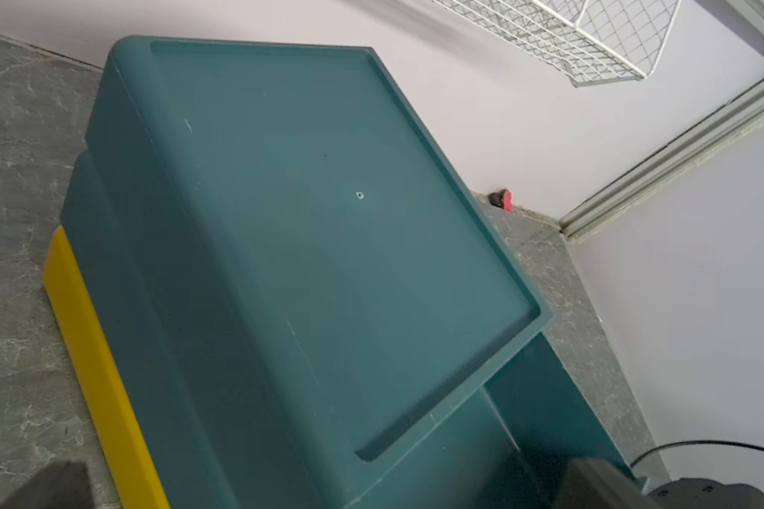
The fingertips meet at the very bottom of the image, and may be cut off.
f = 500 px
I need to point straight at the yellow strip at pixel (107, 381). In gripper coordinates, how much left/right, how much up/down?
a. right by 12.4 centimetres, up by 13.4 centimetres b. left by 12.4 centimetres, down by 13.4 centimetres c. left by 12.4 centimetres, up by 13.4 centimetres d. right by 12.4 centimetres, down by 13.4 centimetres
b
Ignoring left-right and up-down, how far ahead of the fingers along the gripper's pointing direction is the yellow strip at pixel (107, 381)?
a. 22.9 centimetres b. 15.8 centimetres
b
